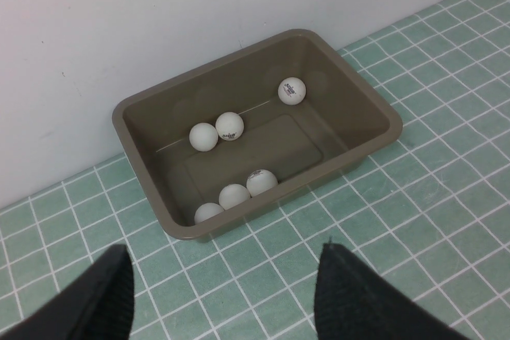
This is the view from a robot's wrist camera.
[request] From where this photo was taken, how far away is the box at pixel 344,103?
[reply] 0.616 m
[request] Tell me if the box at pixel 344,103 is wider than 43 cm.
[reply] no
